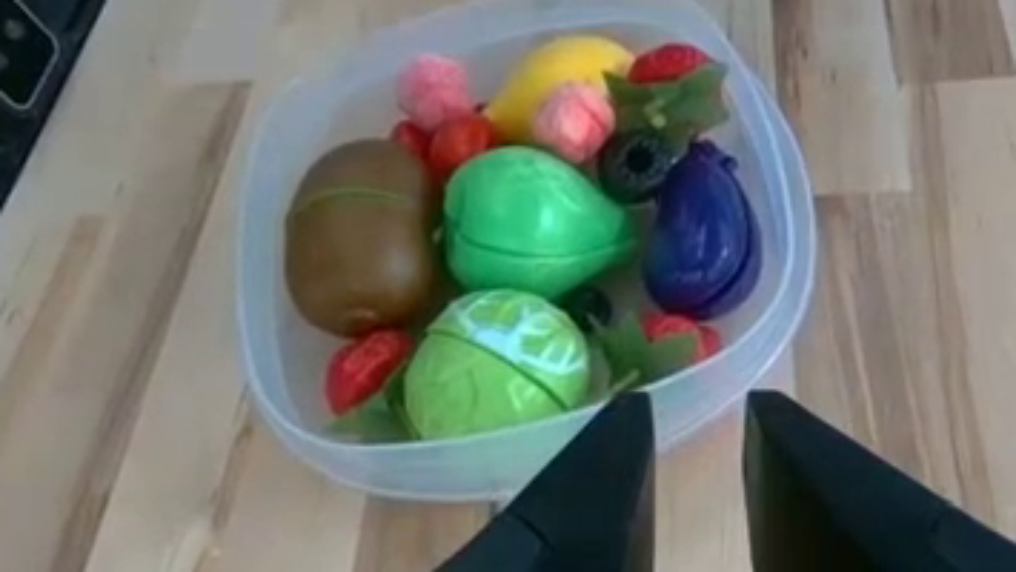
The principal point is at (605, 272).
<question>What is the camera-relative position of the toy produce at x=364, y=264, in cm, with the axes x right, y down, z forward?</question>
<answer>-7.9, -0.3, 28.4</answer>
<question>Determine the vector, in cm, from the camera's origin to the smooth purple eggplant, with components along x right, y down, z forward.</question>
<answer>2.3, -0.3, 27.8</answer>
